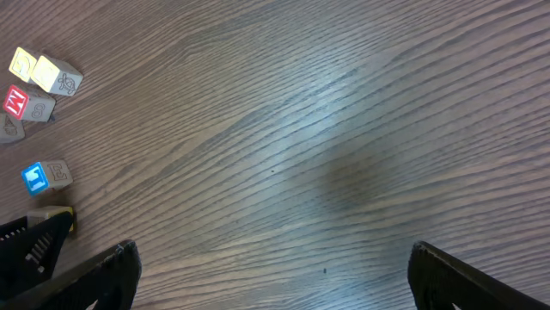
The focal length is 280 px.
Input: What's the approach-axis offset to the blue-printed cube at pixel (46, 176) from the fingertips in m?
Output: 0.196 metres
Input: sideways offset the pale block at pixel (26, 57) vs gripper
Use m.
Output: 0.272 metres to the left
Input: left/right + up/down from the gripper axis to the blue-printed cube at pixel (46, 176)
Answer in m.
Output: 0.253 metres to the left, 0.079 metres down
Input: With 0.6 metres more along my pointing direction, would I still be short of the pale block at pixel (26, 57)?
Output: no
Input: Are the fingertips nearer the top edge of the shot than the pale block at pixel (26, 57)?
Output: no
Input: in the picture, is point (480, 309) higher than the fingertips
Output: no
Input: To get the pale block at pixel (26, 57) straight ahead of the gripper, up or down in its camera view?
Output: up
